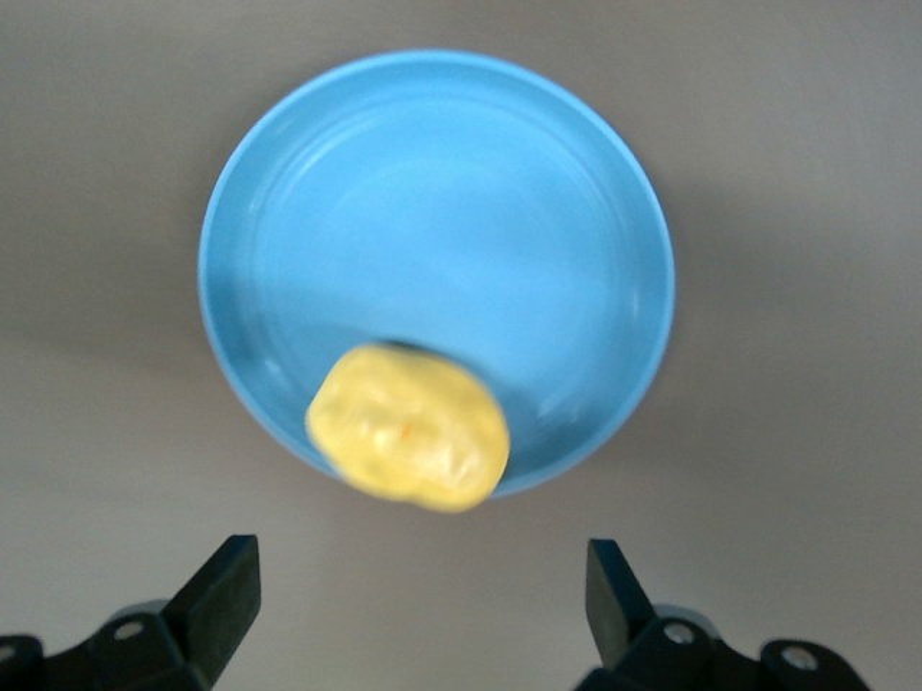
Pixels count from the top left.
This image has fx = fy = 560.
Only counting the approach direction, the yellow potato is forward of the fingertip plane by 3.0 inches.
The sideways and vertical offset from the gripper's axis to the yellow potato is 0.5 inches left and 0.7 inches up.
